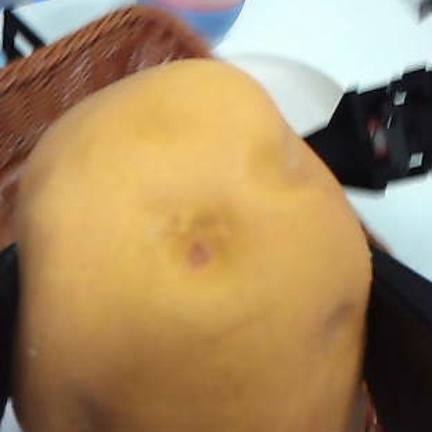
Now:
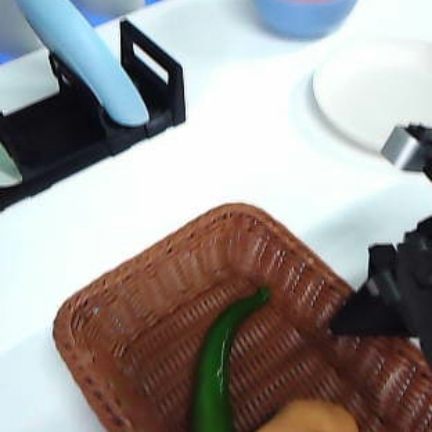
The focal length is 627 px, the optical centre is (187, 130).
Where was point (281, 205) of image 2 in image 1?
hidden
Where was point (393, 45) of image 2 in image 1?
[269, 60]
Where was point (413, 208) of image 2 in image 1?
hidden
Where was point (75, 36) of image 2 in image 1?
out of view
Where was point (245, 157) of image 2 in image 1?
hidden
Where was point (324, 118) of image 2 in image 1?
hidden
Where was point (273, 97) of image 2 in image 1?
hidden
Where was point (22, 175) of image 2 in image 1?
out of view
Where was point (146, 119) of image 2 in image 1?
hidden
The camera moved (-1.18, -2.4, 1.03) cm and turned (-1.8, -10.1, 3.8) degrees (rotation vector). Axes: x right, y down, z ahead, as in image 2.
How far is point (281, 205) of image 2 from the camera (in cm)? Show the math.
Match in image 1: hidden, so can't triangulate
Depth by eye ≈ 61.8 cm
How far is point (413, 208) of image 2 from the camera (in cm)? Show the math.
Match in image 1: hidden, so can't triangulate
Depth by eye ≈ 61.0 cm
